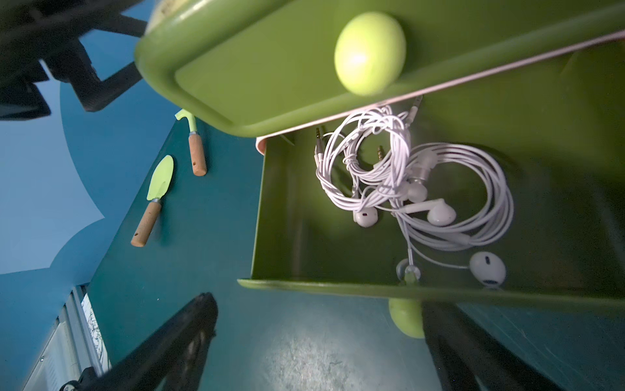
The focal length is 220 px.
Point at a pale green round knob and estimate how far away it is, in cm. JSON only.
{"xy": [369, 50], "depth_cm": 6.9}
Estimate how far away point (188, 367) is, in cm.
8.0
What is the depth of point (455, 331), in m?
0.08
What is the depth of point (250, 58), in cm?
8.7
